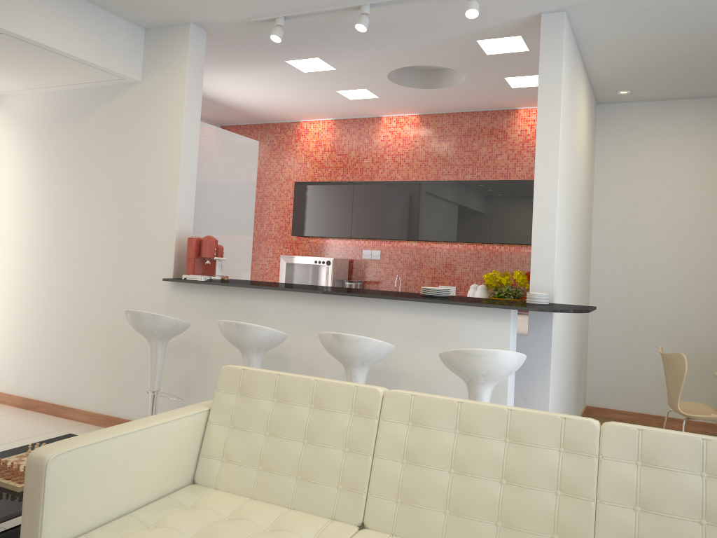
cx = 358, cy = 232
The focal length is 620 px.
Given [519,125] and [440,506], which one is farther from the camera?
[519,125]

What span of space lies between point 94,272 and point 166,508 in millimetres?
3159

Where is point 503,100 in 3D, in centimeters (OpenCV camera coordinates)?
(152, -139, 652)

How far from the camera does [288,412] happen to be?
252 cm

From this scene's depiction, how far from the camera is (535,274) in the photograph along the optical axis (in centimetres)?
416

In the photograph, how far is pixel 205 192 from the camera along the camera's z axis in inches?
208

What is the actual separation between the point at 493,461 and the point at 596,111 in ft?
16.7

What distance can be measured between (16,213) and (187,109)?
6.68ft

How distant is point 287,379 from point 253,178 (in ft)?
11.7

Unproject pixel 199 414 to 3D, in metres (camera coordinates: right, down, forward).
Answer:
(-0.67, 0.77, 2.63)

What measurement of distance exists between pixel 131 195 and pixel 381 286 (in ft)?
10.8

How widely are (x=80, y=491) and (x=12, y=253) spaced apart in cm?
411

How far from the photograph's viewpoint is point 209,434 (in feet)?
8.65

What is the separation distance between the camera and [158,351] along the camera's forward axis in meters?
4.22

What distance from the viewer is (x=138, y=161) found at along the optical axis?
4.94 m

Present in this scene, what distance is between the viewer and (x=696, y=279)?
5928 mm

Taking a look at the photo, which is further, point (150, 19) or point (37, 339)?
point (37, 339)

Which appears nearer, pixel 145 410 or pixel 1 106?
pixel 145 410

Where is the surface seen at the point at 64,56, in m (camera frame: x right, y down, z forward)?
(-2.11, -1.26, 4.44)

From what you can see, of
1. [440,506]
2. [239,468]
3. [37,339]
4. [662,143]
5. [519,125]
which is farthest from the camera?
[519,125]

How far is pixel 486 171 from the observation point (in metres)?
6.89

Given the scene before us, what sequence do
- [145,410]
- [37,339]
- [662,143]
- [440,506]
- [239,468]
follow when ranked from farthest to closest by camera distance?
1. [662,143]
2. [37,339]
3. [145,410]
4. [239,468]
5. [440,506]

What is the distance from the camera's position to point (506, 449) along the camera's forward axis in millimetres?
2147
